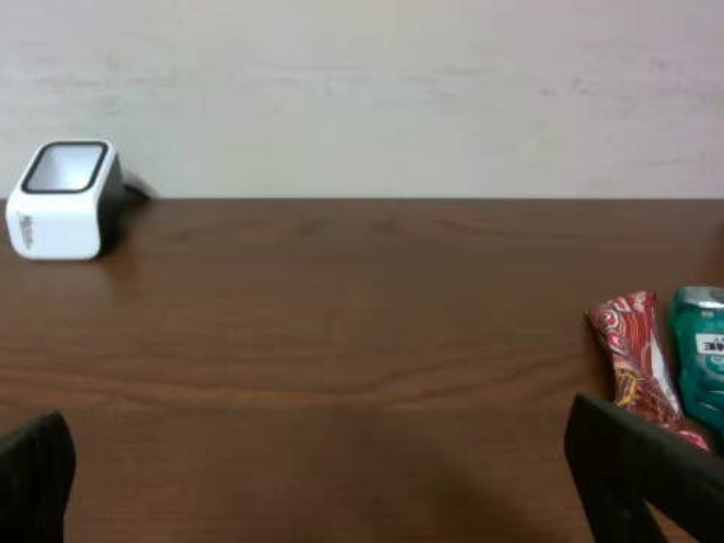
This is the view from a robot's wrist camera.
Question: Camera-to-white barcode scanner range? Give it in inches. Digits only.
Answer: 17.9

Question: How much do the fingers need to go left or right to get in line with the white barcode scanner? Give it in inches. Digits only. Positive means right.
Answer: -9.0

